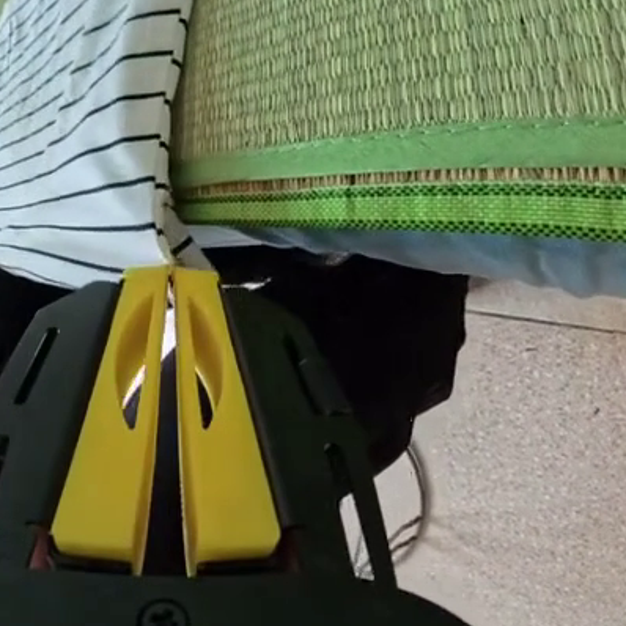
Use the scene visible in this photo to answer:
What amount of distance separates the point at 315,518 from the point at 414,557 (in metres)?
0.837

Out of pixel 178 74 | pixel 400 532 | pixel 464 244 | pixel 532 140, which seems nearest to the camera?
pixel 532 140

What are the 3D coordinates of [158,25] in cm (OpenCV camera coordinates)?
(-6.7, -14.3, 18.0)

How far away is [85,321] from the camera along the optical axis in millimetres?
87

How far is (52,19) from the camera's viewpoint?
28.4 centimetres

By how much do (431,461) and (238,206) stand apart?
0.657 metres

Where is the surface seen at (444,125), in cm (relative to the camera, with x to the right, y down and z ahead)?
(4.2, -5.4, 12.6)

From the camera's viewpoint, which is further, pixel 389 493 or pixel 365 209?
pixel 389 493

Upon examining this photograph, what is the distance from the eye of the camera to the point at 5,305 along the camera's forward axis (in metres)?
0.408

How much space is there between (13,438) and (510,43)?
0.510ft

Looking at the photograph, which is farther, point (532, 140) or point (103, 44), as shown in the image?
point (103, 44)

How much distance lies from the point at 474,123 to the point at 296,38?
7.8 cm

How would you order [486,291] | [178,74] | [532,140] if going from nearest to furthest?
[532,140] < [178,74] < [486,291]

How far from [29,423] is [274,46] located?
0.163 m

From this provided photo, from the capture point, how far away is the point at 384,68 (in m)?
0.134

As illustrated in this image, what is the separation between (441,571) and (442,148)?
81.8cm

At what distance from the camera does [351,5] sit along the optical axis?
13.6cm

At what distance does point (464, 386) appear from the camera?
67.1 centimetres

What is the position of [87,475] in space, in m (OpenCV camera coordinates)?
(-0.035, 0.028, 0.062)

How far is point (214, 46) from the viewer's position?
0.177 metres

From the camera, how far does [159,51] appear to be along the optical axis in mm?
182

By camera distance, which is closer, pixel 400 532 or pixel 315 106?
pixel 315 106

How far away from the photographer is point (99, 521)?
0.057 metres
